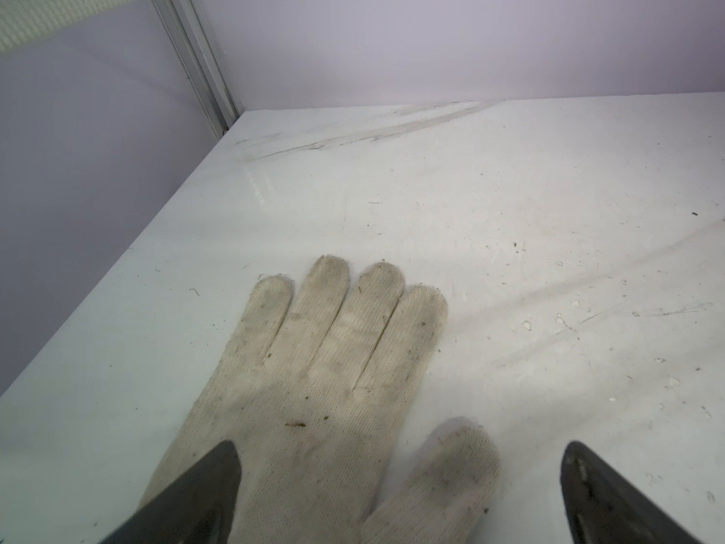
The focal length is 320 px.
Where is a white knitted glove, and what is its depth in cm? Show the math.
Location: (331, 383)
Edges: (217, 366), (483, 510)
Span in the image = sqrt((483 - 217)^2 + (510 - 366)^2) = 302 px
Actual span ≈ 14.6 cm
Distance = focal length * actual span / span in the image = 320 * 14.6 / 302 = 15.5 cm
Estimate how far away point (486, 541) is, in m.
0.124
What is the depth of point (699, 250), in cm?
20.4
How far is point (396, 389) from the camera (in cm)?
16.0
